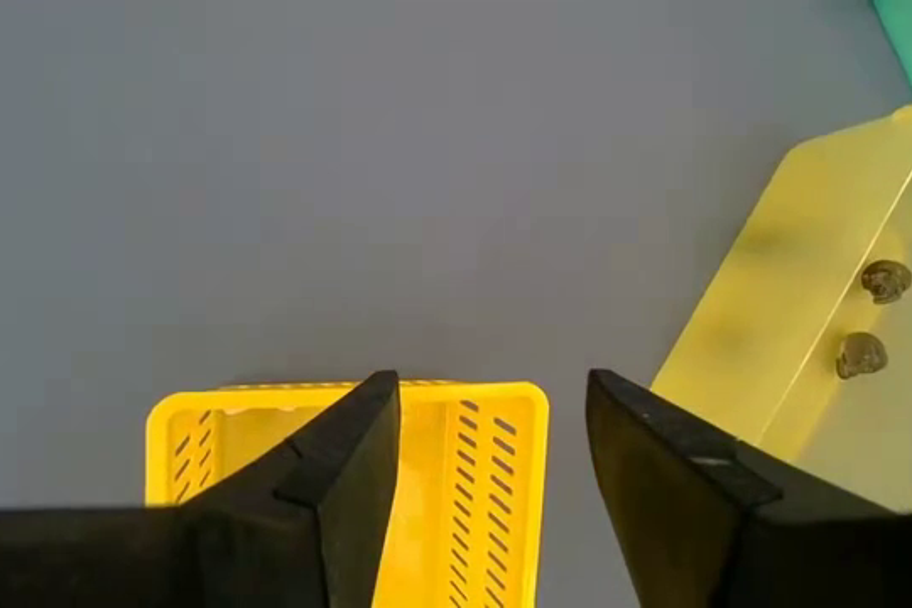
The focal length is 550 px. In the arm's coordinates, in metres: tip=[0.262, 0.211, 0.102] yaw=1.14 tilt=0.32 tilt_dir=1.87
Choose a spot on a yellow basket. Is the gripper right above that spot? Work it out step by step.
Yellow basket: pixel (461, 537)
Going straight down, the gripper lands at: (408, 308)
Error right in the picture ~ 0.018 m
Error up in the picture ~ -0.089 m
Picture right, in the arm's axes = (cos(yaw), sin(yaw)) = (cos(1.14), sin(1.14)) = (0.418, 0.909)
Picture up, in the arm's axes = (-sin(yaw), cos(yaw)) = (-0.909, 0.418)
Move = error right * picture right + error up * picture up = 0.018 * (0.418, 0.909) + (-0.089) * (-0.909, 0.418) = (0.088, -0.021) m
New position = tip + move = (0.262, 0.211) + (0.088, -0.021) = (0.350, 0.190) m
Length of the move = sqrt(0.088**2 + (-0.021)**2) = 0.090 m
Lined up (within 0.02 m)? 0.090 >= 0.02, so no
